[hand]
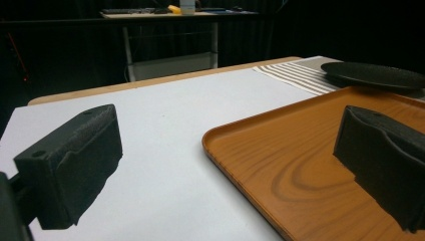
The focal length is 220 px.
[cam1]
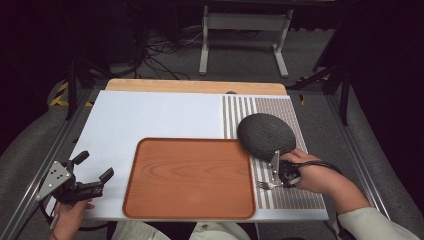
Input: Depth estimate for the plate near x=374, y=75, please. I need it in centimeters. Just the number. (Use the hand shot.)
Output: 49.1
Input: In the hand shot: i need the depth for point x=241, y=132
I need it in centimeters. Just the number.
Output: 30.1
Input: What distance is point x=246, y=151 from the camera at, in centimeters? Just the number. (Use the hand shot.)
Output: 26.4
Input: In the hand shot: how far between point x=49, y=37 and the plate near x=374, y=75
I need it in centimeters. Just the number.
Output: 177.7
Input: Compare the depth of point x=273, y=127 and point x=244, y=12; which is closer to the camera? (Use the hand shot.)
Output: point x=273, y=127
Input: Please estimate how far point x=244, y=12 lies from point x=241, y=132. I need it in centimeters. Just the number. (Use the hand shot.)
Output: 139.2
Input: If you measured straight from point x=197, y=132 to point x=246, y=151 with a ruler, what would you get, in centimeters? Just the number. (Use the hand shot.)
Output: 7.8
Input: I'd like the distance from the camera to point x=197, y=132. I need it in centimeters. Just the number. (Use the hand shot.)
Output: 30.5
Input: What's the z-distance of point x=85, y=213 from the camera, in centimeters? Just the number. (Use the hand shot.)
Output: 18.7
